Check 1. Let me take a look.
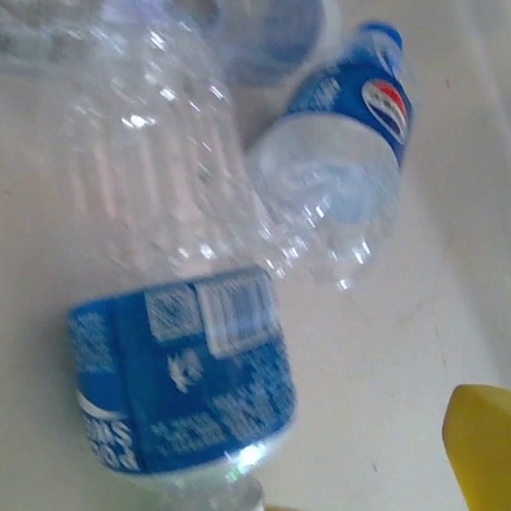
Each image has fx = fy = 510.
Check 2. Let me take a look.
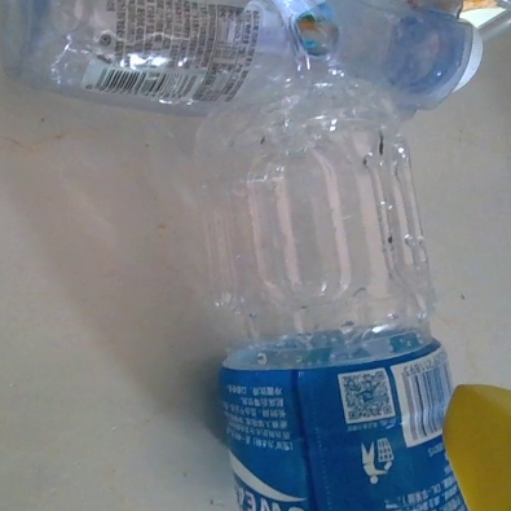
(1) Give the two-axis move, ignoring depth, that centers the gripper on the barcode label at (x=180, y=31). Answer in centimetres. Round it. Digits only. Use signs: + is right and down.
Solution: (0, -6)
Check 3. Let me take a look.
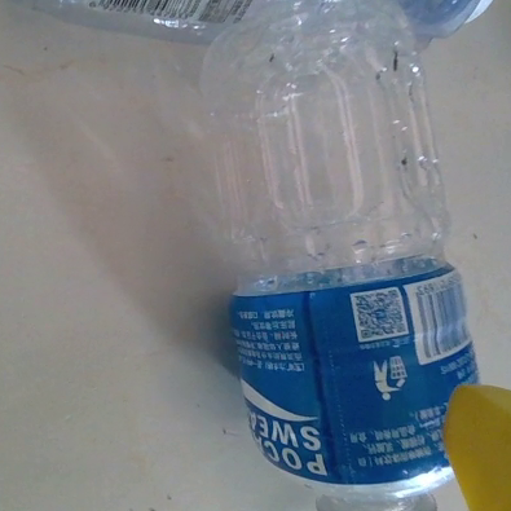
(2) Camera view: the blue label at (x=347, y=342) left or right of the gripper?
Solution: right
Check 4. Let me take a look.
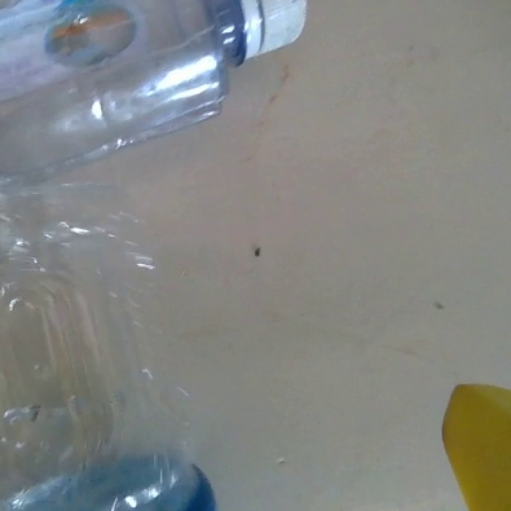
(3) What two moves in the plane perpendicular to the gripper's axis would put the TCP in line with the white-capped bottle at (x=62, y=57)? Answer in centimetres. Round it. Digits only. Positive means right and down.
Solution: (-3, -6)
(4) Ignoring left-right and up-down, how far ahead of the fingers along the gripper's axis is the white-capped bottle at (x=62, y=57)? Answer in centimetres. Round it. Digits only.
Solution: 5
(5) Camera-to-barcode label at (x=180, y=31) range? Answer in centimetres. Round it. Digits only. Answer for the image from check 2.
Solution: 13
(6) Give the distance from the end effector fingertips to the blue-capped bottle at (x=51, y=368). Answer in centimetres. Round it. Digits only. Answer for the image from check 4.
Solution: 7
